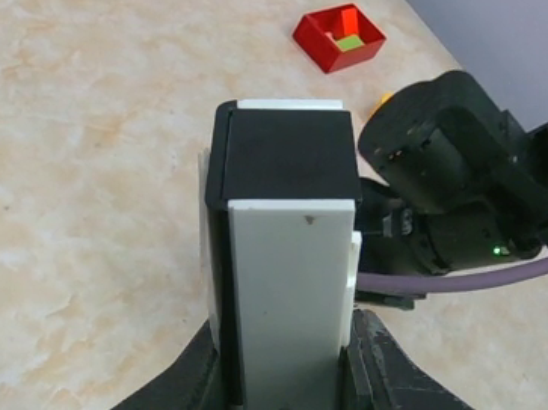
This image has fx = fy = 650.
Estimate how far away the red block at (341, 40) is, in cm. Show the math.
Real size ≈ 7.8 cm
Edge pixels: (313, 12), (361, 60)
Apparent size = √((361 - 313)² + (60 - 12)²) = 68 px
Depth = focal length · real size / apparent size = 650 · 7.8 / 68 = 74.6 cm
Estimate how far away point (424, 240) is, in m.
0.408
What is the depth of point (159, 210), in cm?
53.9
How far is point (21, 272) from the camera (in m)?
0.456
